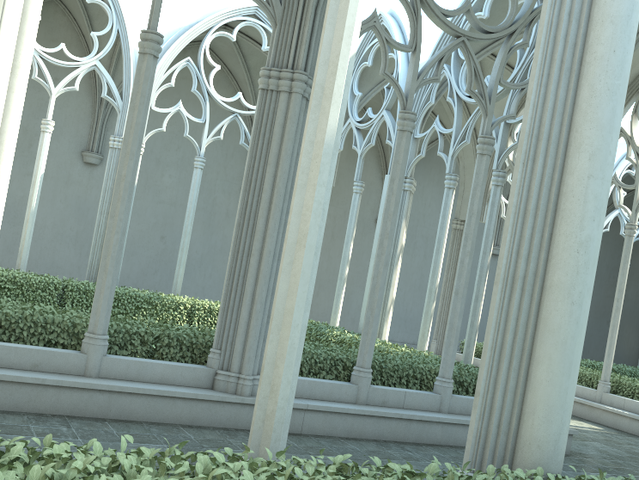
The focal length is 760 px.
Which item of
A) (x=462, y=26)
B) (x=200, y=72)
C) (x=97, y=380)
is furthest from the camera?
(x=200, y=72)

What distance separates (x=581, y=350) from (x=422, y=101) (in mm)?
10843

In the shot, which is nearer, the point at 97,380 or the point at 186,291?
the point at 97,380

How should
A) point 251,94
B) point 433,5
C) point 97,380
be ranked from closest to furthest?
point 97,380 → point 433,5 → point 251,94

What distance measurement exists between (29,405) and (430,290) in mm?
7802

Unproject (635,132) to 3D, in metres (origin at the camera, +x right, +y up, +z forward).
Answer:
(6.65, 2.26, 16.18)

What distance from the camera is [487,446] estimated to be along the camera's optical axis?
4.49 m

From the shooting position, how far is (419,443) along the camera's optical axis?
31.0ft

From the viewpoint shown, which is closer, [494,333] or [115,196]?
[494,333]

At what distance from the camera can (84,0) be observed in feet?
61.1

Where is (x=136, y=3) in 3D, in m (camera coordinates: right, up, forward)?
(-4.24, 5.47, 17.76)

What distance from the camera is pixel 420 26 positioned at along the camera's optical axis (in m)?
9.76

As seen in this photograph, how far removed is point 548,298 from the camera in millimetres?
4467

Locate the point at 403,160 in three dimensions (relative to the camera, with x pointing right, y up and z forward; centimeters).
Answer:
(105, 99, 959)

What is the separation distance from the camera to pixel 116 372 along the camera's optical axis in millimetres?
8055

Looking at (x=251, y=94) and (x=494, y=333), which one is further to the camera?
(x=251, y=94)

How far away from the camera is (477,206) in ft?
33.3

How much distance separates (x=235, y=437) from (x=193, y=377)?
2.98 feet

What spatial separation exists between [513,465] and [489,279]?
73.4 feet

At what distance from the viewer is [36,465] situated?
2543 millimetres

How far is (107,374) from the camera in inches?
316

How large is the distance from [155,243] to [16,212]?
3665 mm

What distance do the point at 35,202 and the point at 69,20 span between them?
651cm
